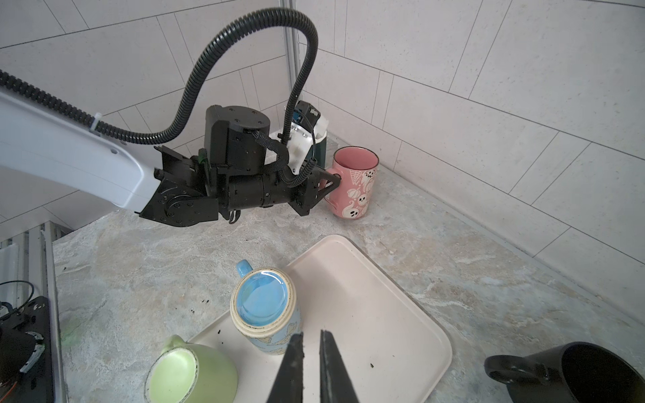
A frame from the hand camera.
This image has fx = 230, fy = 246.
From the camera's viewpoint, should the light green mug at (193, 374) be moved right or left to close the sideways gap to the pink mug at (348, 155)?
right
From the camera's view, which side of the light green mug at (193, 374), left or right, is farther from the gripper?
left
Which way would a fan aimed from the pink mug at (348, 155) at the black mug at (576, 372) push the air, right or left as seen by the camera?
right
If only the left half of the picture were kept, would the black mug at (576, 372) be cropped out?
yes
